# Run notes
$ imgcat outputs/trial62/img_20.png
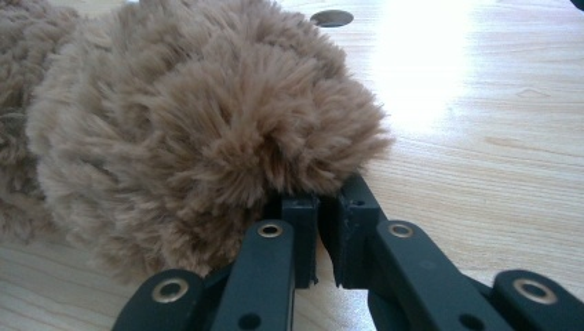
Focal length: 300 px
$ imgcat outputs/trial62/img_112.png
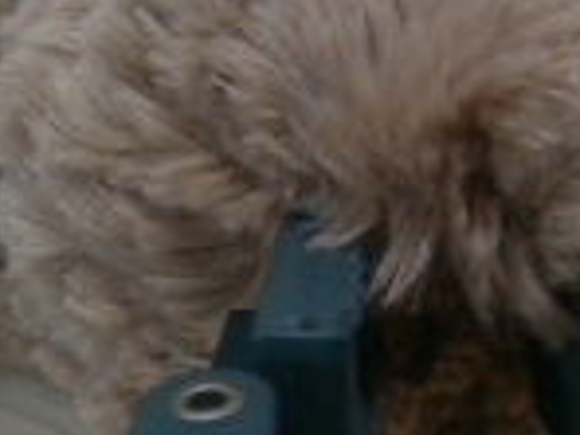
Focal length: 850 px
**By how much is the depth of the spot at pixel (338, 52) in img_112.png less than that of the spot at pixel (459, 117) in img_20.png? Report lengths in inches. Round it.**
5 inches

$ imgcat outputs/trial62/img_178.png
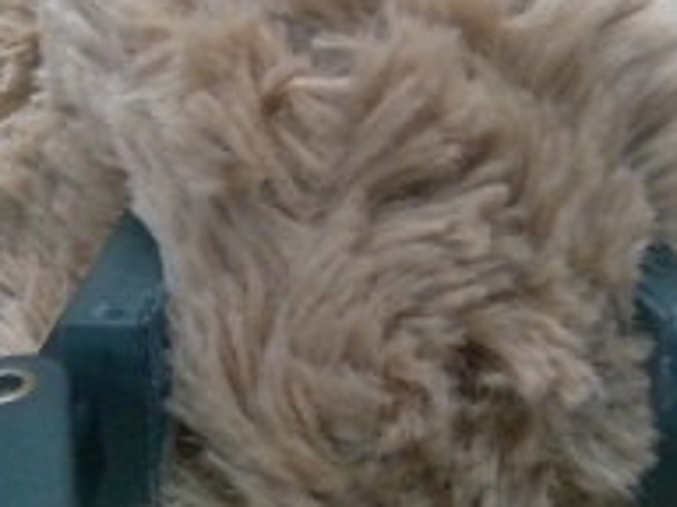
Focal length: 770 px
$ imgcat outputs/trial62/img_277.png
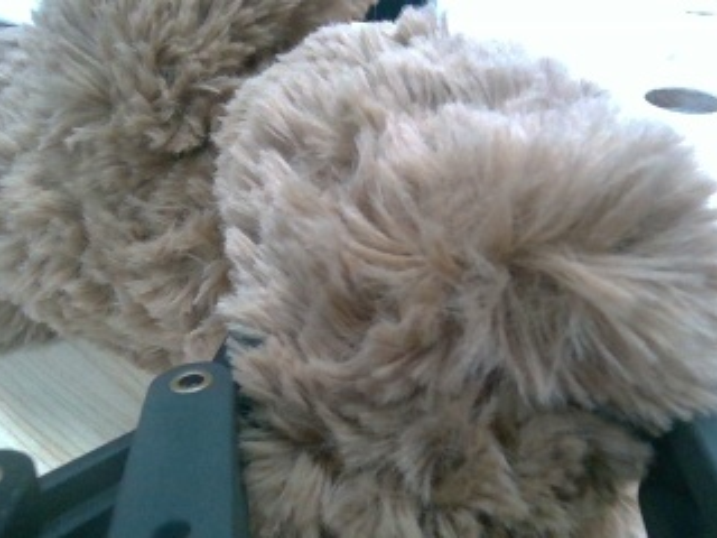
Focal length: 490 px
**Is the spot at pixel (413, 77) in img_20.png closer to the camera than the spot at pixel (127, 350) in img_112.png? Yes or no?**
No

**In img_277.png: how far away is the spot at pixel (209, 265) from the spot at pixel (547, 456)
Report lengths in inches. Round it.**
About 3 inches

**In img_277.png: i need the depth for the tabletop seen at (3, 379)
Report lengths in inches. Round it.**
About 7 inches

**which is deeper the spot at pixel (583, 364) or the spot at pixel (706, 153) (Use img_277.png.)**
The spot at pixel (706, 153)

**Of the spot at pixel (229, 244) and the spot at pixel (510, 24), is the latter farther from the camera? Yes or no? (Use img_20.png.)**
Yes

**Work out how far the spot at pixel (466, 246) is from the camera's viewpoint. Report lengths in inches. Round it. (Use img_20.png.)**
About 6 inches

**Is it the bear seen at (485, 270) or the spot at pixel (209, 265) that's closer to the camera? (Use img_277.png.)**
The bear seen at (485, 270)

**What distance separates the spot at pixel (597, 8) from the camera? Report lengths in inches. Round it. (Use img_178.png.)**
About 3 inches

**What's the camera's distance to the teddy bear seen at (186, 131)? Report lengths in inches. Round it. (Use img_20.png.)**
About 3 inches

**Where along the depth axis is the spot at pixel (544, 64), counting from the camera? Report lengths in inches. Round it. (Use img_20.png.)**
About 10 inches

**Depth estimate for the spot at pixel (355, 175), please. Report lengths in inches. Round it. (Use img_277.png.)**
About 3 inches

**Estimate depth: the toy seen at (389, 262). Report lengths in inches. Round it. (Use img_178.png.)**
About 3 inches

